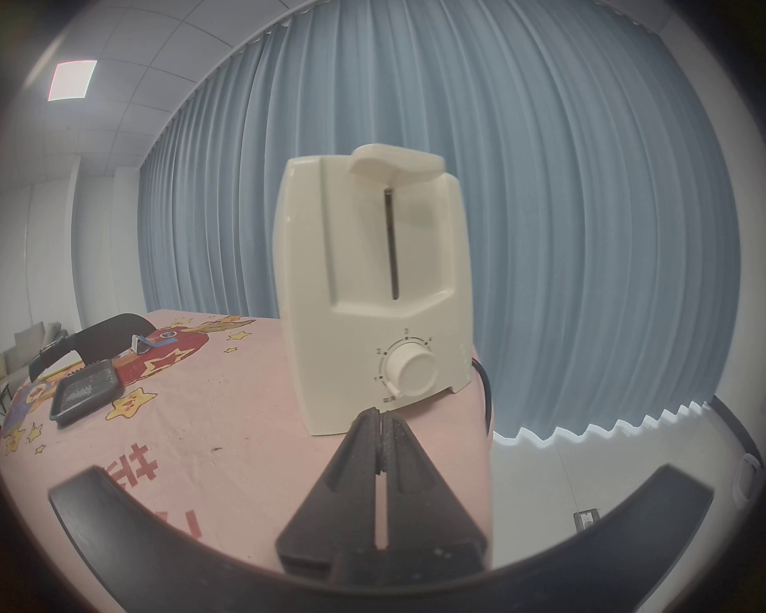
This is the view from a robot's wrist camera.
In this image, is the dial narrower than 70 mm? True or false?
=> True.
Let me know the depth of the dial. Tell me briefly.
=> Measured from the camera, the dial is 110 mm away.
